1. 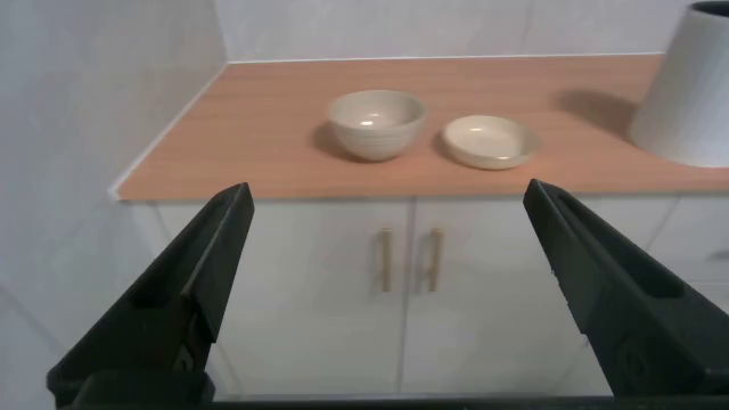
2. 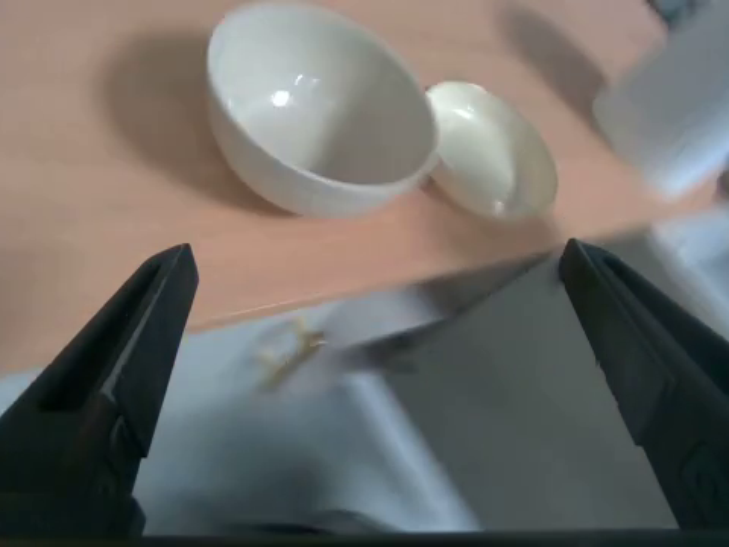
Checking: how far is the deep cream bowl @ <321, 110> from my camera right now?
0.330 m.
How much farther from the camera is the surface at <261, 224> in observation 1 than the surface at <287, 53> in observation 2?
0.219 m.
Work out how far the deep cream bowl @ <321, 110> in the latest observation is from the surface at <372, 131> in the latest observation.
0.038 m.
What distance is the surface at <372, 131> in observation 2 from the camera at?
0.325 m.
